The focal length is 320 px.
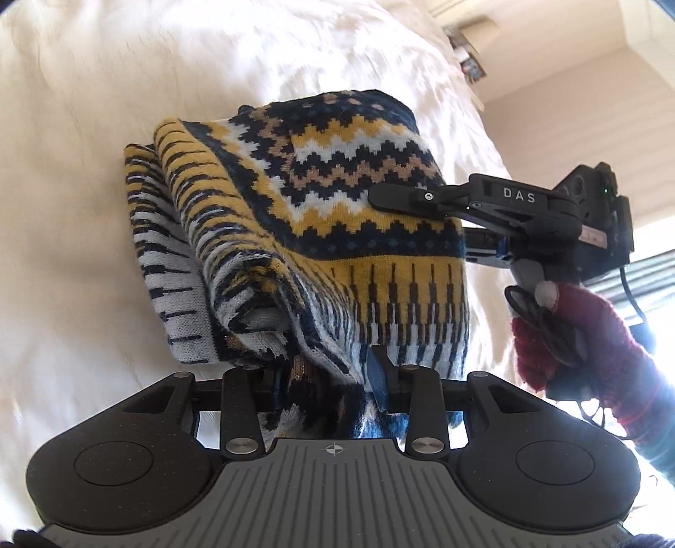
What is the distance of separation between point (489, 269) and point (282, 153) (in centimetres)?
46.9

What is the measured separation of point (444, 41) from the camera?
1143mm

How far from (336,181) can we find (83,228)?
157 mm

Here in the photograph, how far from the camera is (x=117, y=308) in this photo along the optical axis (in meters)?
0.147

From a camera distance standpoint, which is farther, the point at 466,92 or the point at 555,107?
the point at 555,107

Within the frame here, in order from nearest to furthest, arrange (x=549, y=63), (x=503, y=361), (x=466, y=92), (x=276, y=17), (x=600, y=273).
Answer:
(x=600, y=273) < (x=276, y=17) < (x=503, y=361) < (x=466, y=92) < (x=549, y=63)

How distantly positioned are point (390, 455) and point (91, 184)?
0.205 metres

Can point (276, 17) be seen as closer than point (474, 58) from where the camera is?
Yes

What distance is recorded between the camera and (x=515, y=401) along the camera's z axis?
7.7cm

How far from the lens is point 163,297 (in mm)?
135

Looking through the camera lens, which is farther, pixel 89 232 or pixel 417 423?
pixel 89 232

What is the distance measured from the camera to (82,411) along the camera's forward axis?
115 millimetres

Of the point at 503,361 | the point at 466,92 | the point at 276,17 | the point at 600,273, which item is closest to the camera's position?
the point at 600,273

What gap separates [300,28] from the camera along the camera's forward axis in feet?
1.069

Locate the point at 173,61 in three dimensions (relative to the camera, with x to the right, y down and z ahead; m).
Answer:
(-0.137, -0.189, 0.194)

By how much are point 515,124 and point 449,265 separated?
7.997 ft

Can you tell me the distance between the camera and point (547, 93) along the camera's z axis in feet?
5.441

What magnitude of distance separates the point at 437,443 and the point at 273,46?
1.286 ft

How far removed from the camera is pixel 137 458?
0.050 meters

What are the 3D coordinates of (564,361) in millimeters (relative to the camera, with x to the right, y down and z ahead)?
(159, 55, 168)

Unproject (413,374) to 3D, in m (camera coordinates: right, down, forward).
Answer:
(0.027, 0.032, 0.102)

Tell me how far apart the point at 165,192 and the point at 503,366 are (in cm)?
53.0

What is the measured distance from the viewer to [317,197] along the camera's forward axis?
18.2 cm
